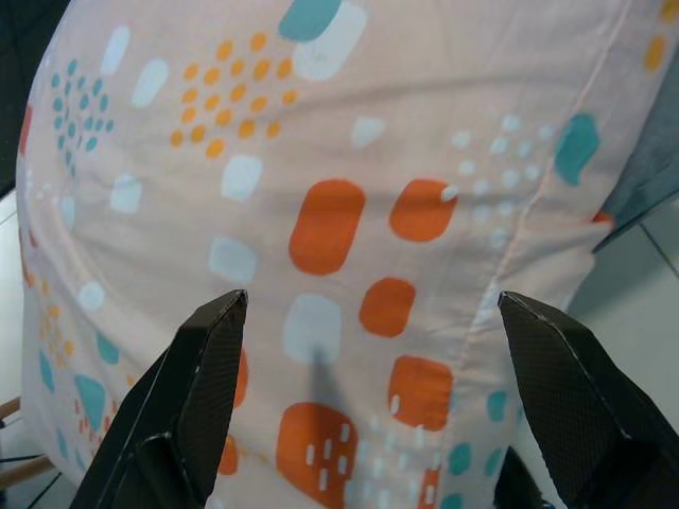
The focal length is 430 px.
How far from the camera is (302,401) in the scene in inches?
6.81

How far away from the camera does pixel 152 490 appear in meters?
0.067

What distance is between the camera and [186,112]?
0.640 ft

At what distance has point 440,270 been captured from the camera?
151 millimetres

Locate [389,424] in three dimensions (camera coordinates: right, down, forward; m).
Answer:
(0.019, 0.066, 0.162)

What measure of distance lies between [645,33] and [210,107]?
170 mm

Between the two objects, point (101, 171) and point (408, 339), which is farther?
point (101, 171)

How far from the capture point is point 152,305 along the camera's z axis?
0.206m

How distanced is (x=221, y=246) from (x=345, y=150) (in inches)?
2.62

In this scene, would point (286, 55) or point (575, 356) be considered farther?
point (286, 55)

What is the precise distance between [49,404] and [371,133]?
0.315 metres

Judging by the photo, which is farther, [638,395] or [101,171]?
[101,171]

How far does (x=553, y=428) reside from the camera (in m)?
0.086

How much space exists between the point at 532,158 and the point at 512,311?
66 millimetres

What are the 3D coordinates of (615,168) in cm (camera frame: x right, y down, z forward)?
(10.5, -3.1, 16.5)

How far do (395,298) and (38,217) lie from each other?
222 mm

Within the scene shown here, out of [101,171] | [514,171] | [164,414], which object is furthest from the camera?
[101,171]

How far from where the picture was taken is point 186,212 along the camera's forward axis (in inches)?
7.43

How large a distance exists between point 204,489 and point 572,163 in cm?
15.0

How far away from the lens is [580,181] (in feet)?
0.513

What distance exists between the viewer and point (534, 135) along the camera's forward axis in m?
0.148

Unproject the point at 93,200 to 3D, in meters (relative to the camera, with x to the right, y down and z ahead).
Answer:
(-0.128, -0.025, 0.225)

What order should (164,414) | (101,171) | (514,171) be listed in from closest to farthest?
(164,414), (514,171), (101,171)
